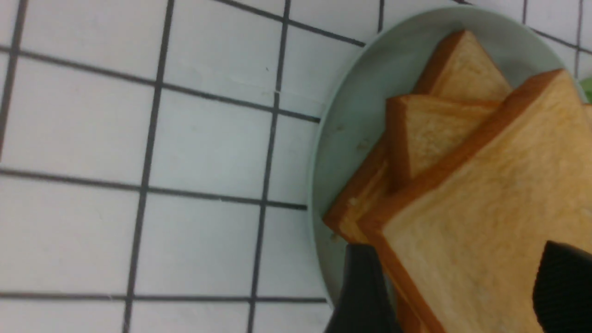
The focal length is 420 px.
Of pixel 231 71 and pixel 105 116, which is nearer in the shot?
pixel 105 116

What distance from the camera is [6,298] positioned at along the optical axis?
0.461 feet

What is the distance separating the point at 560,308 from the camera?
10.2cm

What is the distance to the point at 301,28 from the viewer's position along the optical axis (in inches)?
7.52

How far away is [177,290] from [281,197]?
5.7 centimetres

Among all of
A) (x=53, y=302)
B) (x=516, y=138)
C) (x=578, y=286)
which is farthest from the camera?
(x=516, y=138)

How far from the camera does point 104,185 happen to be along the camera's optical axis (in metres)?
0.155

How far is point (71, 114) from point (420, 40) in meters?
0.158

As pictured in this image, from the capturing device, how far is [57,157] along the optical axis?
0.149 m

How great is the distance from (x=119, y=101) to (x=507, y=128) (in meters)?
0.153

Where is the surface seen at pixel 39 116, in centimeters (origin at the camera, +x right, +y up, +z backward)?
(-9.1, 2.0, -14.8)

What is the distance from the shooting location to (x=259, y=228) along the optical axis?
0.584 feet

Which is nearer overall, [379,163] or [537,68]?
[379,163]

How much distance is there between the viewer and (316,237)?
0.180m

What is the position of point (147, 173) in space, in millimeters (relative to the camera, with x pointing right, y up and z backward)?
(-58, -1, -161)

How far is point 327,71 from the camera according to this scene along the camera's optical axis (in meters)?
0.195

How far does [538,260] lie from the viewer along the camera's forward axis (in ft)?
0.363

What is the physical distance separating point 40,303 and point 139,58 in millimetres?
95

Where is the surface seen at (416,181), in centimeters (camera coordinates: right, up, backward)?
(4.6, -0.4, -16.2)

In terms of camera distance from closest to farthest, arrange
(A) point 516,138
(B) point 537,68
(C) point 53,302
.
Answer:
(C) point 53,302, (A) point 516,138, (B) point 537,68

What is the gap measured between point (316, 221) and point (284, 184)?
0.070ft

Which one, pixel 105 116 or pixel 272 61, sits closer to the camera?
pixel 105 116

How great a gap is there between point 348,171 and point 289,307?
0.066 meters
